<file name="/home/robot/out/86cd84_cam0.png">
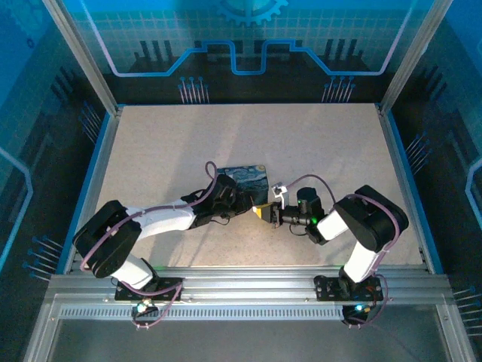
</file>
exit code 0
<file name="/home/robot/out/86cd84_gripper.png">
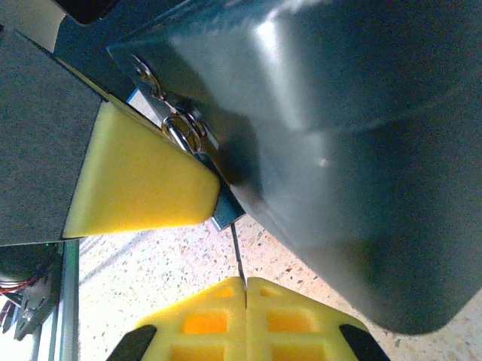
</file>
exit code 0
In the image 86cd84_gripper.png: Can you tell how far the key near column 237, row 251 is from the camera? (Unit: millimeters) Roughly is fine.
173
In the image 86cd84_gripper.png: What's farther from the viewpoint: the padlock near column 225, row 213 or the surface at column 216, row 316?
padlock near column 225, row 213
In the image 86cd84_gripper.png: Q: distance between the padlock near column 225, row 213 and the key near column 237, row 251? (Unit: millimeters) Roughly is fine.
86
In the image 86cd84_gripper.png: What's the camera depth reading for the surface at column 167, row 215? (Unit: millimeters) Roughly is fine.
82
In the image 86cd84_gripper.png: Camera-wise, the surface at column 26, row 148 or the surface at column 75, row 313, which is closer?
surface at column 26, row 148
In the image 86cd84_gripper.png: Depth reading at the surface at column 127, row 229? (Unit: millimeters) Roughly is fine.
77
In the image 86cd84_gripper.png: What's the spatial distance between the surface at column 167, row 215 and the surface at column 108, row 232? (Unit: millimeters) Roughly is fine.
16
